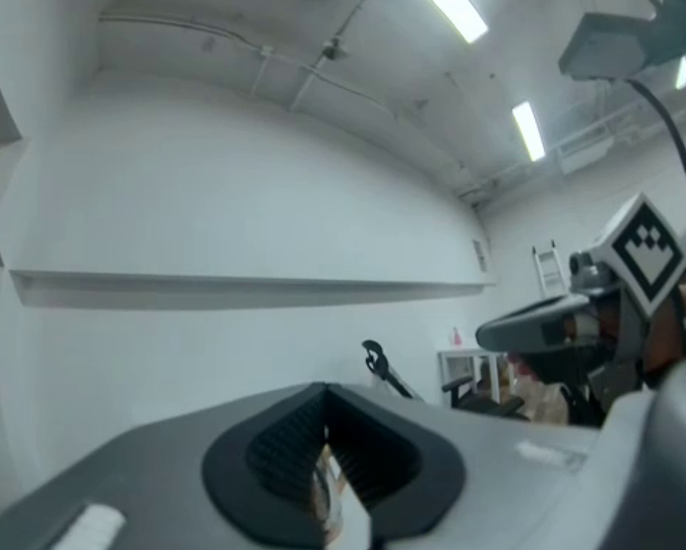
more remote of the point at (434, 300) and the point at (303, 104):
The point at (434, 300)
range to the point at (326, 184):
4.6 ft
the point at (306, 338) observed depth:
3.8 ft
